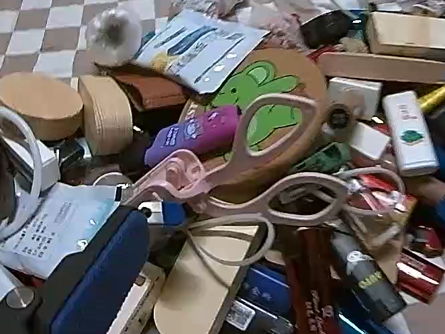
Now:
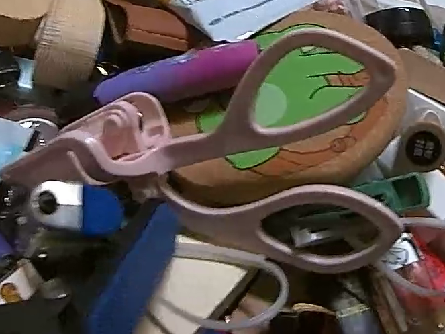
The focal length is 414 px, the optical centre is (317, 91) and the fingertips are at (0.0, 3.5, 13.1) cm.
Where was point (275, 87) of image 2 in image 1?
[256, 126]
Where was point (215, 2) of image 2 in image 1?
[194, 63]
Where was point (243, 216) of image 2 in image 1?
[257, 203]
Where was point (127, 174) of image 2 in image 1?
[188, 196]
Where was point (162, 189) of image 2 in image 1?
[208, 200]
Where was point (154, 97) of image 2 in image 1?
[189, 150]
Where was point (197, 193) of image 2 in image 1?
[227, 195]
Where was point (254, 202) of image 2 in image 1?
[261, 193]
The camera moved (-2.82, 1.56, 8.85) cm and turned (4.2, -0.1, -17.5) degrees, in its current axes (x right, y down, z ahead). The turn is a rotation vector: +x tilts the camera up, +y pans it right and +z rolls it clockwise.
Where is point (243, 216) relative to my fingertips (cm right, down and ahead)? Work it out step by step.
Match in image 1: (257, 203)
Lens distortion: too large to triangulate
Depth by eye ≈ 11.1 cm
Right of the camera ≈ -2.1 cm
Down from the camera ≈ 3.5 cm
Offset = (right, down, depth) − fingertips = (-2.1, 3.5, 11.1) − (0.0, 3.5, 13.1) = (-2.1, 0.0, -2.0) cm
Between the fingers? maybe
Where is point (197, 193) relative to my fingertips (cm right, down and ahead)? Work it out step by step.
Match in image 1: (227, 195)
Lens distortion: small
With the camera's turn undone = (227, 195) rotated by (-4.2, 0.1, 17.5) degrees = (194, 195)
Parallax in x = 194 − 197 = -3 px, too small to triangulate
Depth by eye ≈ 11.6 cm
Right of the camera ≈ -3.5 cm
Down from the camera ≈ 3.0 cm
Offset = (right, down, depth) − fingertips = (-3.5, 3.0, 11.6) − (0.0, 3.5, 13.1) = (-3.5, -0.5, -1.5) cm
Between the fingers? maybe
